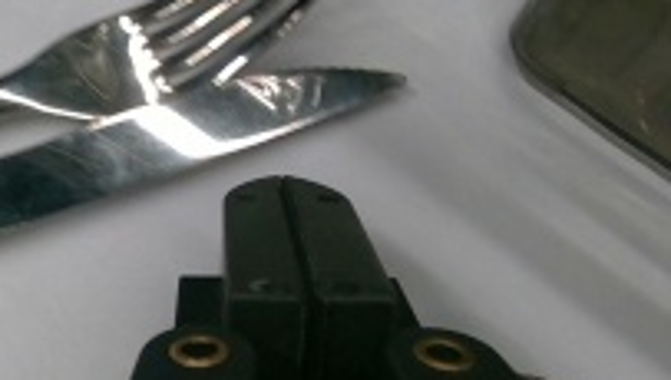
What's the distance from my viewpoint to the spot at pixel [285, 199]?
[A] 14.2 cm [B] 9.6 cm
B
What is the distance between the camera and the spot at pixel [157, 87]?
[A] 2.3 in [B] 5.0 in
B
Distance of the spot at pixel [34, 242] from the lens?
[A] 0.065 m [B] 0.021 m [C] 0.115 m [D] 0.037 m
C
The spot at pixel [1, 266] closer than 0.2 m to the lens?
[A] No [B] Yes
B
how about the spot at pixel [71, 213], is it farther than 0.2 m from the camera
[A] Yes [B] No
B
